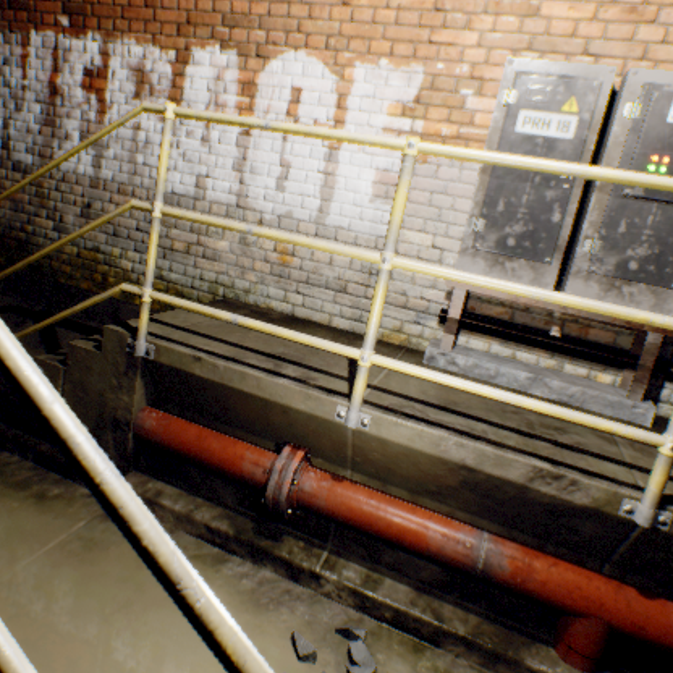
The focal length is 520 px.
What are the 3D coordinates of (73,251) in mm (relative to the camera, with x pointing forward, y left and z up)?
(4609, 2441, 792)

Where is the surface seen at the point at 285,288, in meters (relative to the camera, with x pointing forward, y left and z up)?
(4.03, 0.41, 0.38)

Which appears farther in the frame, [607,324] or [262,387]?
[607,324]

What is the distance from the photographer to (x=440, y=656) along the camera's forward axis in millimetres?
2513

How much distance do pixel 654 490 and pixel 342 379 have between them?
1.45 meters

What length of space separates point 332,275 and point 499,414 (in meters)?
1.64

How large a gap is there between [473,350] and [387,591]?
166 centimetres

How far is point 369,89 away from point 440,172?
2.50 ft

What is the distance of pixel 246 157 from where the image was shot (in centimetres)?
391

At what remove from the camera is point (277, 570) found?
2.75 metres

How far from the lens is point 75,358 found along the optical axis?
3005 millimetres

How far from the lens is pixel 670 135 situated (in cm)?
282

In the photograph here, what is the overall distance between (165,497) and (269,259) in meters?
1.92

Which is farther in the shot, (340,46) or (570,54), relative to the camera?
(340,46)

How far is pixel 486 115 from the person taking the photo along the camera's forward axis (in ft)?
10.9

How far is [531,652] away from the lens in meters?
2.49

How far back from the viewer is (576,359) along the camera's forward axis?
3505 mm

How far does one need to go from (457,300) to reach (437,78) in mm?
1470

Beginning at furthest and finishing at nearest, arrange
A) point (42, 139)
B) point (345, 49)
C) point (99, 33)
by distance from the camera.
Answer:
point (42, 139) → point (99, 33) → point (345, 49)

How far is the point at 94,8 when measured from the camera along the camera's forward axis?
3.98 m

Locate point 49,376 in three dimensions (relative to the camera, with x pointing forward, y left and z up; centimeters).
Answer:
(309, 177, -24)

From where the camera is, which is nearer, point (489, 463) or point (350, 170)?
point (489, 463)

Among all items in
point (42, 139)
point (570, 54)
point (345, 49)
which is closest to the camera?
point (570, 54)
